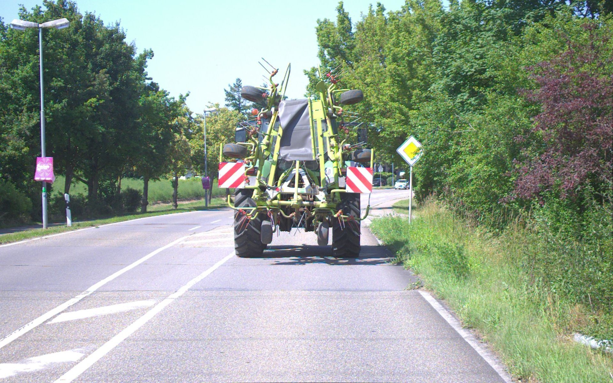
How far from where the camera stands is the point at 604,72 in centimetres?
1757

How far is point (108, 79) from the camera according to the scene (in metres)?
54.1

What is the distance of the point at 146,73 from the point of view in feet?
200

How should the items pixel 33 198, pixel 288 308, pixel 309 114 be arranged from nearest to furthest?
pixel 288 308
pixel 309 114
pixel 33 198

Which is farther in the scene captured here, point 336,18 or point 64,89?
point 336,18

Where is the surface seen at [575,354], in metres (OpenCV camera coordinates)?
(2.00, 1.22, 8.07)

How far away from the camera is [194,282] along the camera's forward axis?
602 inches

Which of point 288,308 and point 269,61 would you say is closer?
point 288,308

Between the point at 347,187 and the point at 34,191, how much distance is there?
3352 cm

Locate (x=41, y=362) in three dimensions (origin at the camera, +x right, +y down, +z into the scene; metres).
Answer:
(-2.11, 1.40, 8.79)

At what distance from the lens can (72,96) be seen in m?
51.9

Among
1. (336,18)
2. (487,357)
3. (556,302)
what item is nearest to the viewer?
(487,357)

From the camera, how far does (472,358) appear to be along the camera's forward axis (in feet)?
29.2

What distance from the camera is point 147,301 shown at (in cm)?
1297

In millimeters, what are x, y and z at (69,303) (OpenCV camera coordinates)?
(-2756, 1352, 12806)

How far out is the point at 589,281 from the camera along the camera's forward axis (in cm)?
926

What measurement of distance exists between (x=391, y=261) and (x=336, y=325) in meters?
8.28

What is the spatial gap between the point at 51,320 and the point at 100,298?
1.96 metres

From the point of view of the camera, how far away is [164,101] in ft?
203

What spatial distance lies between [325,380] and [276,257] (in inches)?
479

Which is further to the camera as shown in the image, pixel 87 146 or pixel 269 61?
pixel 87 146

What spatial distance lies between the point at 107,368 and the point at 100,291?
571 cm

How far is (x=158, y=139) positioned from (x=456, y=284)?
169ft
